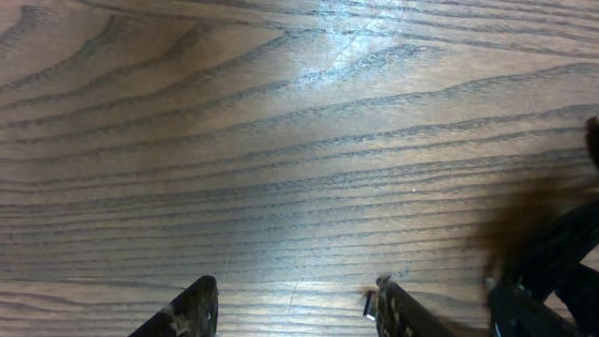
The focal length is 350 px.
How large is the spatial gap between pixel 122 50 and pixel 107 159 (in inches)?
1.81

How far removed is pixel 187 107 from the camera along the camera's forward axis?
14.4cm

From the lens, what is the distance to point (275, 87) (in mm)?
144

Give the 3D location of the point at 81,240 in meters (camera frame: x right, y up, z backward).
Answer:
(-0.100, -0.033, -0.159)

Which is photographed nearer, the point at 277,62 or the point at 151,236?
the point at 277,62

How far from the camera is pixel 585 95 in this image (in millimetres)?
157

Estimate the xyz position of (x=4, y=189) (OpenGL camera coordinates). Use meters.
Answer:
(-0.126, -0.009, -0.149)

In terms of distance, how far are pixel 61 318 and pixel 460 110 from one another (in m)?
0.22

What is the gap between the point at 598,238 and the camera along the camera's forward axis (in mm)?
156

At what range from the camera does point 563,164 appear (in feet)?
0.55

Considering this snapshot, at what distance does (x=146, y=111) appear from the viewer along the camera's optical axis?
14.3cm

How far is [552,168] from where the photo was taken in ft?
0.55

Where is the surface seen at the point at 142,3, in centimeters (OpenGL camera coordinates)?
(-5.8, 6.1, -13.0)

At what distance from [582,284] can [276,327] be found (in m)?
0.15

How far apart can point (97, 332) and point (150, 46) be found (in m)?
0.14

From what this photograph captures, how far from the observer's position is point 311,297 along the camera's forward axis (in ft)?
0.60

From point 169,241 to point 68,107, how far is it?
0.232ft

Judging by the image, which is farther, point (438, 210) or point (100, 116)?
point (438, 210)

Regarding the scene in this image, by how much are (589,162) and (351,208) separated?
121 mm

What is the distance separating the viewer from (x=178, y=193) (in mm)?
156

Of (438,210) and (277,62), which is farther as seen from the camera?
(438,210)
